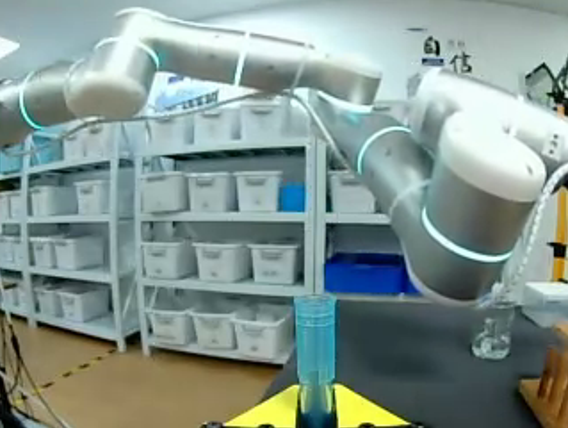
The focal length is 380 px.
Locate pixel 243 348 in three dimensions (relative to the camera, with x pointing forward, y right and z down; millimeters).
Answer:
(2130, -254, 791)

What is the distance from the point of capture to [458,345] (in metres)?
0.53

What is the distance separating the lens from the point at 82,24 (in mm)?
2751

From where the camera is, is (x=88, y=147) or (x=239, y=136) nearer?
(x=239, y=136)

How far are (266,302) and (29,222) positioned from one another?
7.205 feet

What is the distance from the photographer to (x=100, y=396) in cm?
169.8

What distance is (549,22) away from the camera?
2.10 metres

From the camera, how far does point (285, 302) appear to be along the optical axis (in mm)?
2334

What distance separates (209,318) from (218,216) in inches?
24.09

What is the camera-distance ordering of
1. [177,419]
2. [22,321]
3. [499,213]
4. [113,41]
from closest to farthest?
[499,213] → [113,41] → [177,419] → [22,321]

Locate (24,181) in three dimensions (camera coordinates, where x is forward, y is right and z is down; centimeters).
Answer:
(275.4, -231.1, -35.2)

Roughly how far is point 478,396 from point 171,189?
212.4cm

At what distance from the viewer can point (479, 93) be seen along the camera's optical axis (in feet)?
1.14

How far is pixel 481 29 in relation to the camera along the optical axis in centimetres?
226.3

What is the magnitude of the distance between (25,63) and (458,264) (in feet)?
15.39

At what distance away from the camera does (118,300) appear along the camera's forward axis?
2.42 meters

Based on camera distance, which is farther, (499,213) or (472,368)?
(472,368)
